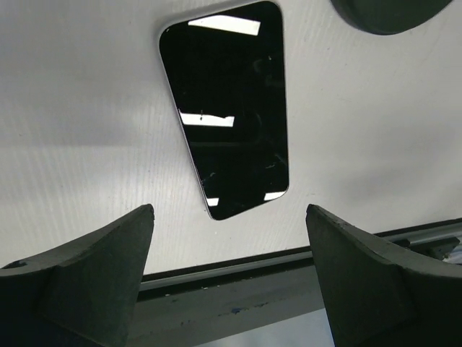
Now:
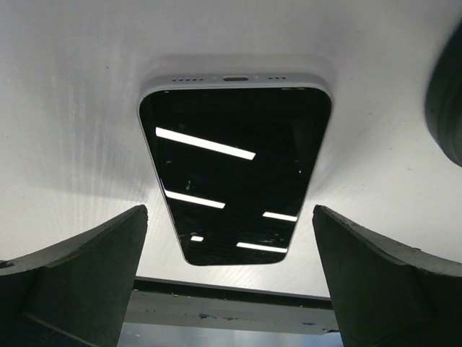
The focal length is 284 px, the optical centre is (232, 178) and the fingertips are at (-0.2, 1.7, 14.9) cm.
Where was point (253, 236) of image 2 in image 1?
[259, 163]
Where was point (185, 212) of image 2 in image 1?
[202, 148]
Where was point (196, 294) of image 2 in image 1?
[225, 281]
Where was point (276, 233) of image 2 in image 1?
[275, 154]
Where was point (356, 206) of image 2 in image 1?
[323, 111]
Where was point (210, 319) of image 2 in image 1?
[243, 313]
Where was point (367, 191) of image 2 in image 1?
[326, 95]
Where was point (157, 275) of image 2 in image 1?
[186, 263]
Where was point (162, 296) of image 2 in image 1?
[193, 294]
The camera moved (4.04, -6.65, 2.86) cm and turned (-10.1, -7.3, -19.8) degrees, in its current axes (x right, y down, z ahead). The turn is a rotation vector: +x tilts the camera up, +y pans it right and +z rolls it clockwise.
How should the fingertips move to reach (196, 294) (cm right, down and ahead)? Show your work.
In image 1: (225, 281)
Lens distortion: small
Without the rotation = (225, 281) rotated by (10.1, 7.3, 19.8) degrees = (236, 226)
Shift in y = 226 - 294 = -68 px
Pixels from centre = 226 - 178 = 48 px
Depth = (focal length · move down - pixels from centre · move ahead) / shift = (284 · (-6.65) - 48 · 2.86) / (-68) = (-1888.6 - 137.28) / (-68) = -2025.88 / (-68) = 29.8 cm
Right of the camera = (x - centre x) · depth / focal length = (196 - 232) · 29.8 / 284 = -3.8 cm
Down from the camera = (y - centre y) · depth / focal length = (294 - 178) · 29.8 / 284 = 12.2 cm
Offset = (right, down, depth) - fingertips = (-3.8, 12.2, 29.8) - (-0.2, 1.7, 14.9) = (-3.6, 10.5, 14.9) cm
Between the fingers? no
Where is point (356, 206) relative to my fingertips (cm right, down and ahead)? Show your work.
In image 1: (323, 111)
Lens distortion: small
Without the rotation = (323, 111) rotated by (10.1, 7.3, 19.8) degrees = (399, 97)
Shift in y = 97 - 206 = -109 px
Pixels from centre = 97 - 178 = -81 px
Depth = (focal length · move down - pixels from centre · move ahead) / shift = (284 · (-6.65) - (-81) · 2.86) / (-109) = (-1888.6 - (-231.66)) / (-109) = -1656.94 / (-109) = 15.2 cm
Right of the camera = (x - centre x) · depth / focal length = (356 - 232) · 15.2 / 284 = 6.6 cm
Down from the camera = (y - centre y) · depth / focal length = (206 - 178) · 15.2 / 284 = 1.5 cm
Offset = (right, down, depth) - fingertips = (6.6, 1.5, 15.2) - (-0.2, 1.7, 14.9) = (6.8, -0.2, 0.3) cm
Between the fingers? no
